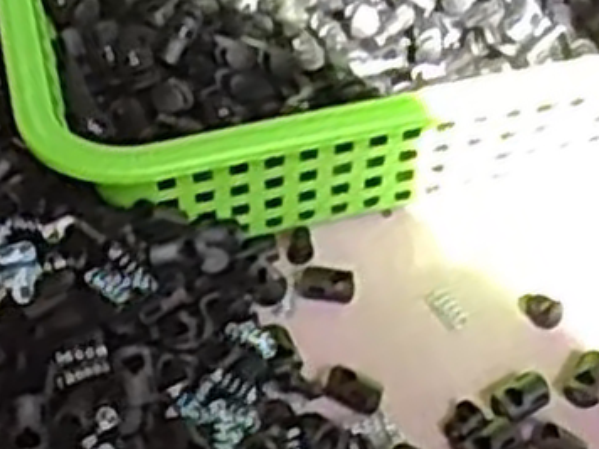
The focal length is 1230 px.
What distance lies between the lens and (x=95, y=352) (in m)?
0.41

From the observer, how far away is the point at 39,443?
39.1cm

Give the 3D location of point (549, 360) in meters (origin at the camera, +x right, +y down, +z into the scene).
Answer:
(0.092, 0.050, 0.446)

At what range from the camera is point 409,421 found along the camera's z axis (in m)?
0.43

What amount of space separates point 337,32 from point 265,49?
54 millimetres

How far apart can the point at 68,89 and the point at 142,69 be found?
0.03 m

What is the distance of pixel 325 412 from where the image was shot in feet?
1.42

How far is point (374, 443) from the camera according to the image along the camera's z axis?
422 mm

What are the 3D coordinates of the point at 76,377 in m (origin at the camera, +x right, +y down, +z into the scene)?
(-0.073, 0.051, 0.408)

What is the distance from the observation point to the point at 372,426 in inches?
16.75

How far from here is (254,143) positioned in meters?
0.44

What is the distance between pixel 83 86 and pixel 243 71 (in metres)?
0.06

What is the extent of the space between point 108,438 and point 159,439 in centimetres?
1.8

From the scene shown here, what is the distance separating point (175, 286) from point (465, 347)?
109 mm

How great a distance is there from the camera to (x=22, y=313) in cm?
41.3

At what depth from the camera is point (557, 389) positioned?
0.43m

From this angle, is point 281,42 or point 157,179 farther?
point 281,42

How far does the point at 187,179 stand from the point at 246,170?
0.070 ft

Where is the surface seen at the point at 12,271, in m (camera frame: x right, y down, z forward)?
(-0.097, 0.016, 0.423)

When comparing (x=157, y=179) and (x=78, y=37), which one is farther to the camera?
(x=78, y=37)
